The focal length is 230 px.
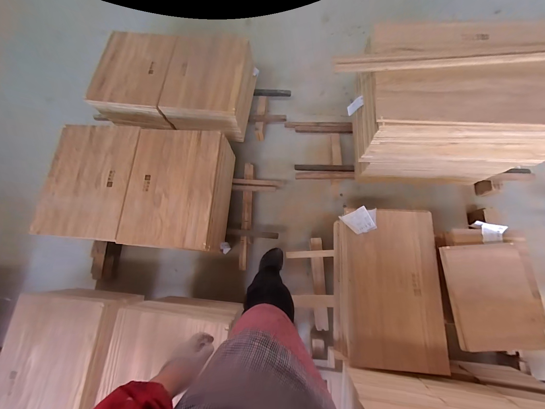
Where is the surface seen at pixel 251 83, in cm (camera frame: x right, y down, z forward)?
(-11.1, -61.8, 119.0)

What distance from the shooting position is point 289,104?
146.3 centimetres

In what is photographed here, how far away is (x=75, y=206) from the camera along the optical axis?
0.883m

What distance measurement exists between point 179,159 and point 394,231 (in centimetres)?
86.8

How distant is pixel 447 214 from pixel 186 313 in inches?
50.60

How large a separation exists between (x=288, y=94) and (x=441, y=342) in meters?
1.252

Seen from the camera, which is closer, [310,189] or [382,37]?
[382,37]

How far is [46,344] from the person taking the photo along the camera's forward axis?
2.622 feet

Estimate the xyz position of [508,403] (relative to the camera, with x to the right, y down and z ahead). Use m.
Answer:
(0.626, 0.527, 0.620)

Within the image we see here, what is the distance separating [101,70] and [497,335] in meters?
1.727

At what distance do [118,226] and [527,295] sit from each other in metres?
1.374

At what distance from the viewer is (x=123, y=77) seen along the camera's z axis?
1.013m

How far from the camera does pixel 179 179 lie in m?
0.923

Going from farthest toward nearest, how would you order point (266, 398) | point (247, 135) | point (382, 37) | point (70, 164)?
point (247, 135) → point (70, 164) → point (382, 37) → point (266, 398)

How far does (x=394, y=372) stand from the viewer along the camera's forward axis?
726mm

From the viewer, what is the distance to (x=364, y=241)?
830mm

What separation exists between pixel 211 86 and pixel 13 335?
1165 millimetres

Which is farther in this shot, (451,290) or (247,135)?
(247,135)

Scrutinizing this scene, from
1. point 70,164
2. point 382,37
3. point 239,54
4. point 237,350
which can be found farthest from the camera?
point 239,54

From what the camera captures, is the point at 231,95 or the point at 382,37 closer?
the point at 382,37

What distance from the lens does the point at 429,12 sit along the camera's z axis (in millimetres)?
1422

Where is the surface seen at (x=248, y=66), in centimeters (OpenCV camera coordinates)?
(-11.8, -66.6, 112.3)

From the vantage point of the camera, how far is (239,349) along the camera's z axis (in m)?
0.446
